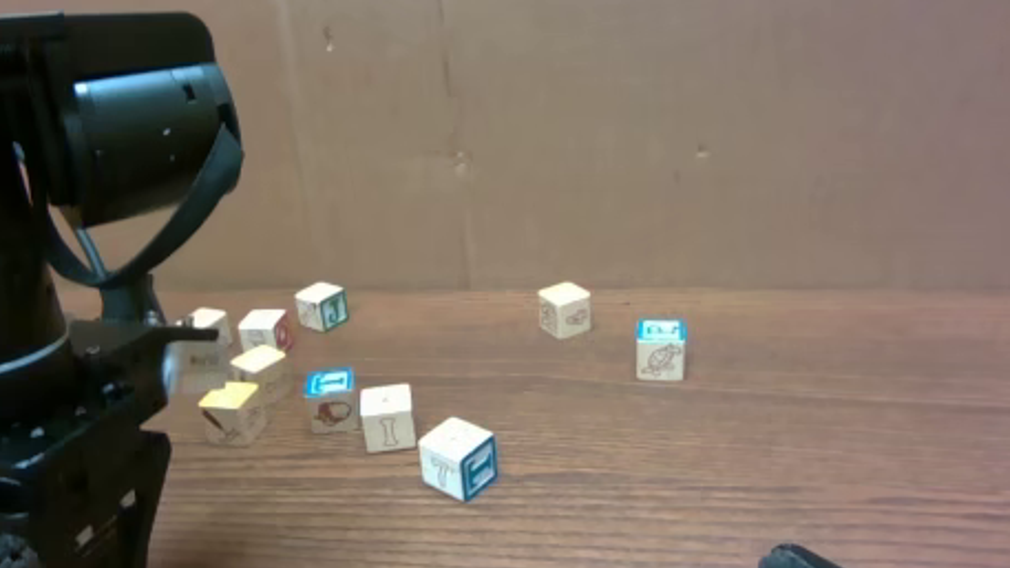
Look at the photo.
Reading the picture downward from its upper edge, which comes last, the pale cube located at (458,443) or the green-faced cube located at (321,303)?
the pale cube

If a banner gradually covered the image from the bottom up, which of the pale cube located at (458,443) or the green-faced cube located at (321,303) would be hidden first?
the pale cube

